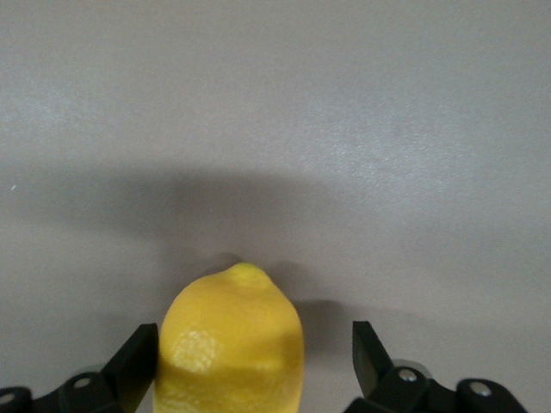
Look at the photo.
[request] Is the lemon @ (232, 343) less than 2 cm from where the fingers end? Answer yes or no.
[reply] No
